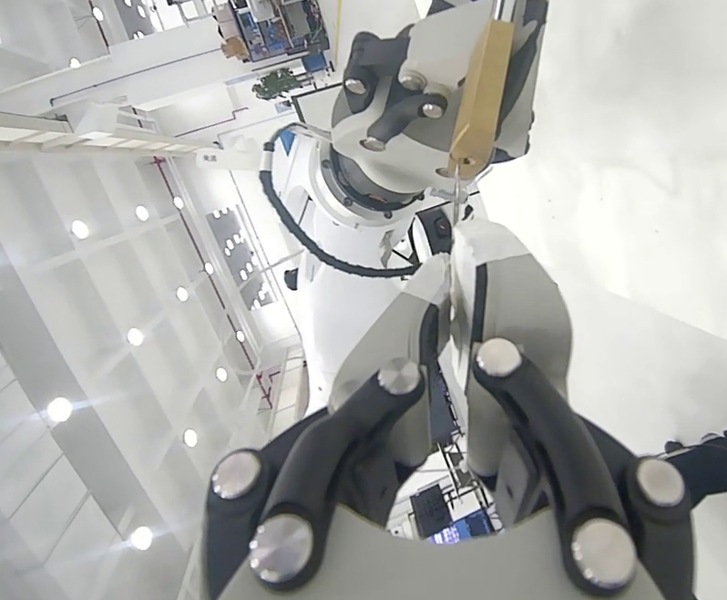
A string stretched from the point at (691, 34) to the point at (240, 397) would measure 6.75 metres.
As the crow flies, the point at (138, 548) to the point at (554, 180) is 4.81 metres.
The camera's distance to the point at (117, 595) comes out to 3.75 metres.
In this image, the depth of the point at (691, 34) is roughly 0.17 metres.
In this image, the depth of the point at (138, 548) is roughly 4.08 metres.
